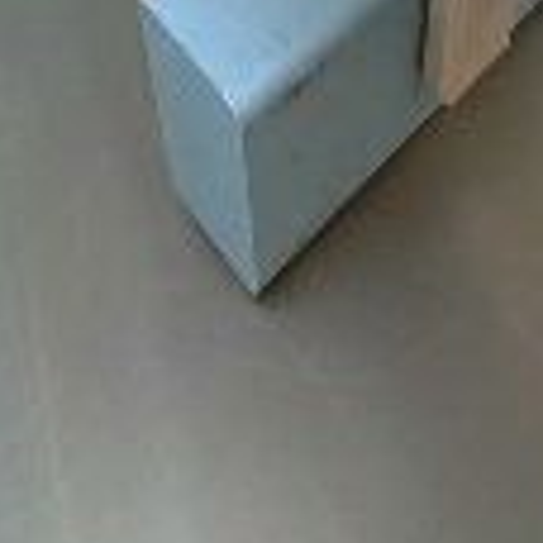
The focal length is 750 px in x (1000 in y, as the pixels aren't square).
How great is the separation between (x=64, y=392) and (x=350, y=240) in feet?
0.183

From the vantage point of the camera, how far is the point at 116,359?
140 millimetres

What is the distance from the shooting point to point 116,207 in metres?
0.154

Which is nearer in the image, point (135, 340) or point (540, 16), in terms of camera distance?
point (135, 340)

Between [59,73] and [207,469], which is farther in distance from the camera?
[59,73]

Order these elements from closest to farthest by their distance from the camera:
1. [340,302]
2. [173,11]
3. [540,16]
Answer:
[173,11] → [340,302] → [540,16]

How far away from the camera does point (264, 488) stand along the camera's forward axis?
12.8 centimetres

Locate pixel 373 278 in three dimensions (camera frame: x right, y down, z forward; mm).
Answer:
(20, 1, 142)

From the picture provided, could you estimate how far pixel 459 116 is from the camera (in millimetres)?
157

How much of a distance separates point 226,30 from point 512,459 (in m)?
0.072

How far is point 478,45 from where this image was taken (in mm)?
140

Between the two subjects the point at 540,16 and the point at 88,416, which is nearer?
the point at 88,416

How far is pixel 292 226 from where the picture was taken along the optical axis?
13.8cm

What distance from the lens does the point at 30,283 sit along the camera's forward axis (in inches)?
5.83

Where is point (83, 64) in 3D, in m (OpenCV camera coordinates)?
(-0.042, -0.035, 0.171)

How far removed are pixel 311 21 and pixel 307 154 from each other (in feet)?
0.062

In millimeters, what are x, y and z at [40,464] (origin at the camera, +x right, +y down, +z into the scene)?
(-38, 24, 133)

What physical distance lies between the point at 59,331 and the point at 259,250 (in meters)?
0.039

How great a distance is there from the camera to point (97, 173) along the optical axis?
15.8 cm

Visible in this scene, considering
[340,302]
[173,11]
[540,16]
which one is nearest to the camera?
[173,11]

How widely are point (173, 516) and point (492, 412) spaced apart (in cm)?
5.5

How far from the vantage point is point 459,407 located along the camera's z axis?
13.1 cm

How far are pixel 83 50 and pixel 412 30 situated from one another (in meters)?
0.079
